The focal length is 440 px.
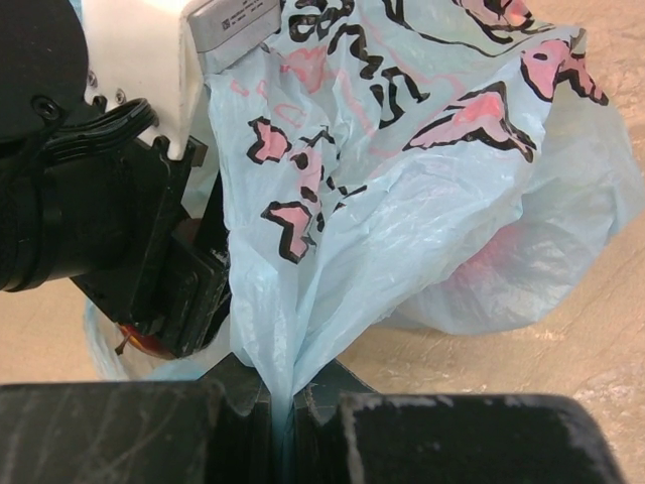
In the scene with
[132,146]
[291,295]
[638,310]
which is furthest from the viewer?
[638,310]

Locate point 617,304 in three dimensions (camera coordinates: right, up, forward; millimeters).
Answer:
(171, -36, 265)

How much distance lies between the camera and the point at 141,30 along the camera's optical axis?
0.137 m

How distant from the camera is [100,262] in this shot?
160mm

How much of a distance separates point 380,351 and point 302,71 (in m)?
0.182

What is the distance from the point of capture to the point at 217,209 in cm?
17.1

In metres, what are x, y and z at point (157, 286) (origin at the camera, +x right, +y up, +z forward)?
(-0.069, -0.019, 0.178)

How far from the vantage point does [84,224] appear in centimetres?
14.3

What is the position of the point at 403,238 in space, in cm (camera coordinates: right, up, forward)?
(2.1, 0.1, 11.9)

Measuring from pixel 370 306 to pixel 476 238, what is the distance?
0.139ft

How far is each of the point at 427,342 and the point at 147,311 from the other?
0.562 feet

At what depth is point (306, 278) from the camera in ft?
0.365

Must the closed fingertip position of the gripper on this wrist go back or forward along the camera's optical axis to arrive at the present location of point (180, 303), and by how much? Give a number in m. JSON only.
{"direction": "forward", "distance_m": 0.028}

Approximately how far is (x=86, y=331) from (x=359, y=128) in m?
0.254

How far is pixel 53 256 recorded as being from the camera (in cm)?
13.8

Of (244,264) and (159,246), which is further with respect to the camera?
(159,246)

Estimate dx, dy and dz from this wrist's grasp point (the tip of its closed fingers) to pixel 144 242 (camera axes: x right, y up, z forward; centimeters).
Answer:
(-5.5, 2.8, 1.6)

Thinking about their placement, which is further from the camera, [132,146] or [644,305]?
[644,305]

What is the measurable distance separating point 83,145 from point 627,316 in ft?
0.961

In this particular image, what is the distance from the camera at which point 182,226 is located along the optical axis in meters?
0.175

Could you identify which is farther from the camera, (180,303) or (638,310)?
(638,310)

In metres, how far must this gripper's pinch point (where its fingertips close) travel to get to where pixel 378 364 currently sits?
0.146

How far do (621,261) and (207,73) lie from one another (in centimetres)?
25.7

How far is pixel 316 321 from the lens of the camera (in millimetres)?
104

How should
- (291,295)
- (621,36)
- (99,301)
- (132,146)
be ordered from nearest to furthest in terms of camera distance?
(291,295)
(132,146)
(99,301)
(621,36)

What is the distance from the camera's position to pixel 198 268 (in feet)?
0.558

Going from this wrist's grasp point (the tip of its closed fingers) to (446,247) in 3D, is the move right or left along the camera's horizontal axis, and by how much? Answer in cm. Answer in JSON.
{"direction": "right", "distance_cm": 4.7}
